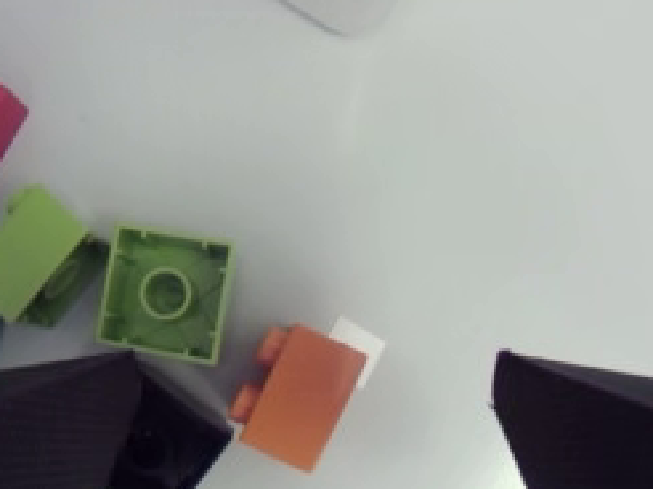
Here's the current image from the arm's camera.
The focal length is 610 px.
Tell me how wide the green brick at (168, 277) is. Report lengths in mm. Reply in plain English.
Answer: Looks like 32 millimetres.
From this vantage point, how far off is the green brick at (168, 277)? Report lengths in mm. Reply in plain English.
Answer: Depth: 150 millimetres.
